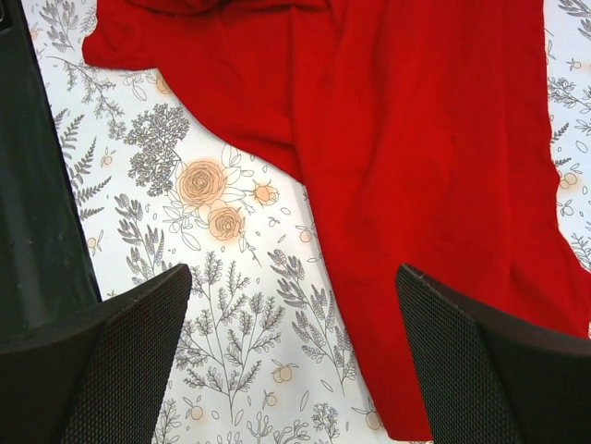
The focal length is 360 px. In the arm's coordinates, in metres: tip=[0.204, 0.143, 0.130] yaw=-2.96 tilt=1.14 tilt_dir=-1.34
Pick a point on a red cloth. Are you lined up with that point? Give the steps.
Red cloth: at (404, 106)
Spot straight below the gripper: (314, 296)
Gap right in the picture ≈ 0.069 m
Gap up in the picture ≈ 0.131 m
Picture right, in the arm's axes = (cos(yaw), sin(yaw)) = (cos(-2.96), sin(-2.96)) = (-0.984, -0.181)
Picture up, in the arm's axes = (-sin(yaw), cos(yaw)) = (0.181, -0.984)
Move = gap right * picture right + gap up * picture up = 0.069 * (-0.984, -0.181) + 0.131 * (0.181, -0.984) = (-0.044, -0.141) m
Goal = tip + move = (0.204, 0.143) + (-0.044, -0.141) = (0.160, 0.002) m
Length of the move = sqrt((-0.044)^2 + (-0.141)^2) = 0.148 m
Lined up (within 0.02 m)? 0.148 >= 0.02, so no
